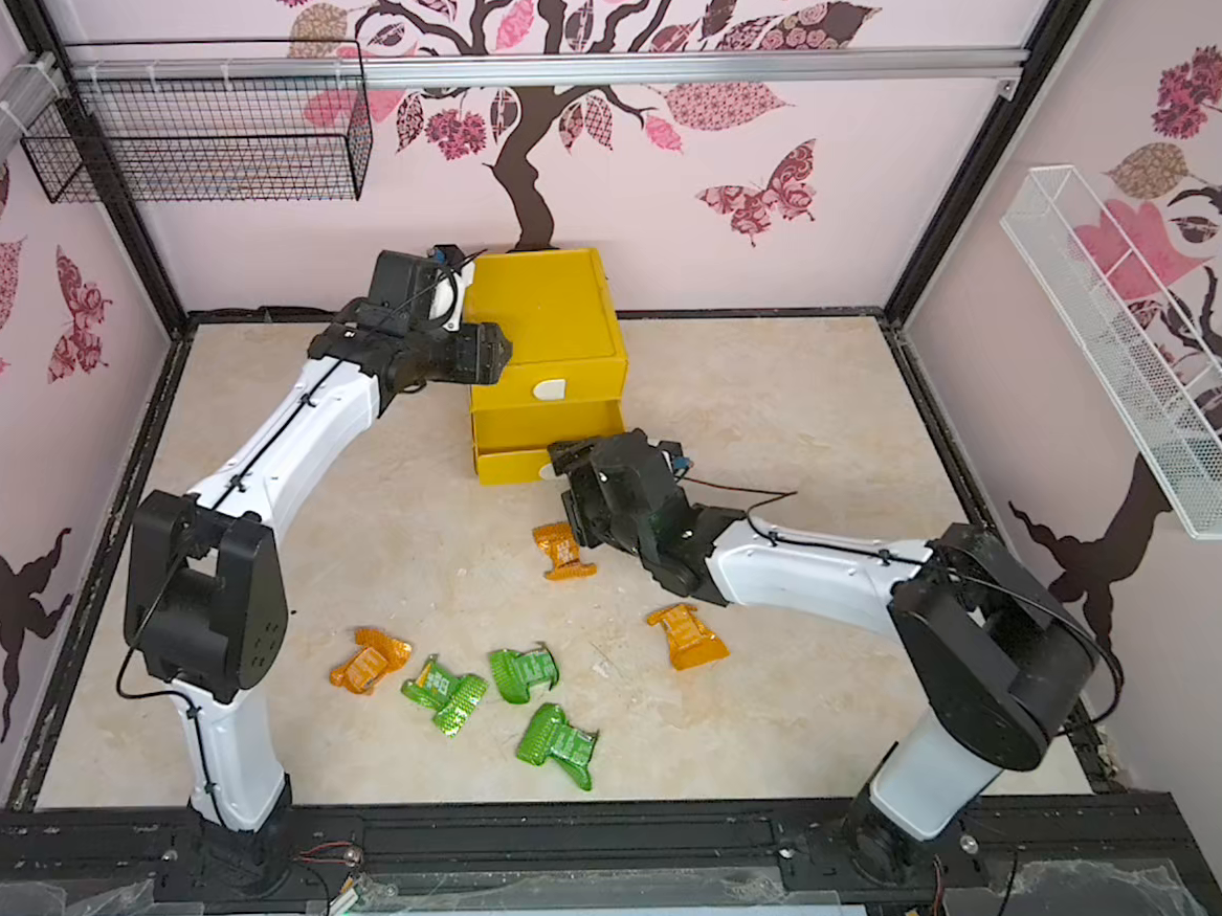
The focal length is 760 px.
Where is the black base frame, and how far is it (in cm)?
(1056, 890), 73.2 cm
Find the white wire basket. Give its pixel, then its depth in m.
(1182, 420), 0.762 m
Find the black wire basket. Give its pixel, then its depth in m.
(124, 123), 1.070 m
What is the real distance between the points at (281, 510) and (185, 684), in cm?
13.9
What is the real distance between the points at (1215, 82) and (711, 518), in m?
0.64
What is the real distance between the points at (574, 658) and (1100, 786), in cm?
56.5
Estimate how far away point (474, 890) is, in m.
0.74
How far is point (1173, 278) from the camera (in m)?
0.77
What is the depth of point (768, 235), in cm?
116.5
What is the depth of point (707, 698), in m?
0.85
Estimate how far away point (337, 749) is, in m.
0.83
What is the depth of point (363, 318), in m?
0.71
